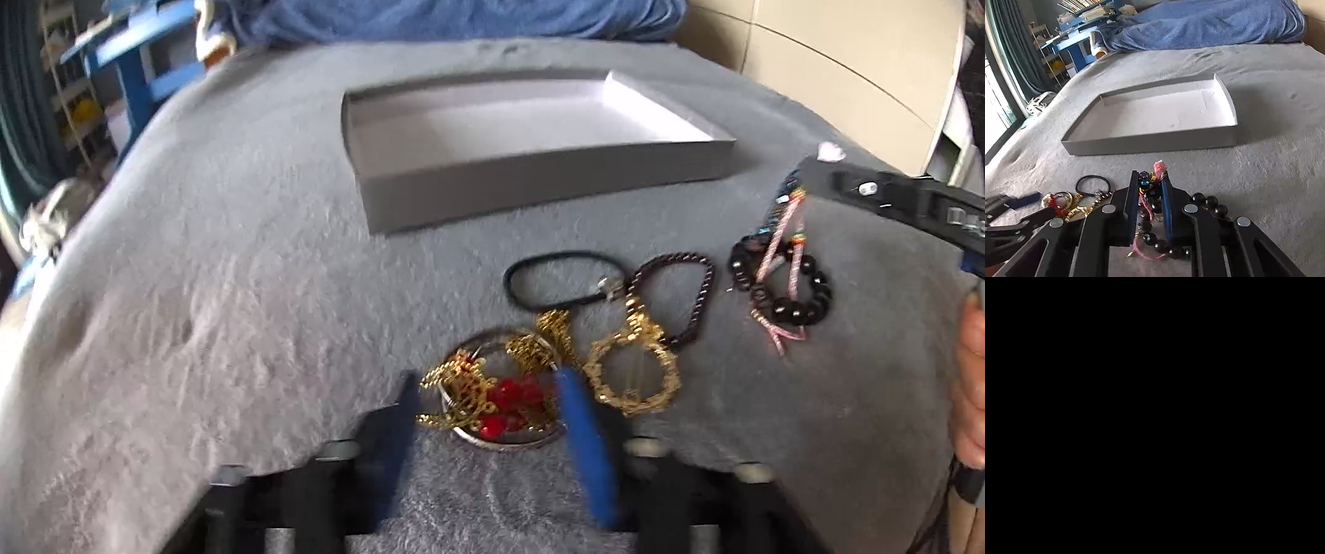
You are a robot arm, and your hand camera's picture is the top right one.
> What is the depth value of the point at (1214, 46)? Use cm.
approximately 78.5cm
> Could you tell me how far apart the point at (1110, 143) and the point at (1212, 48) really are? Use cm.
approximately 77.4cm
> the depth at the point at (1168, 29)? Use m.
approximately 0.867m
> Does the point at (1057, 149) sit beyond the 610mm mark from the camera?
no
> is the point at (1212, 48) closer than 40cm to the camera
no
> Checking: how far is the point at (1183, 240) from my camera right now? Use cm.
approximately 6.4cm
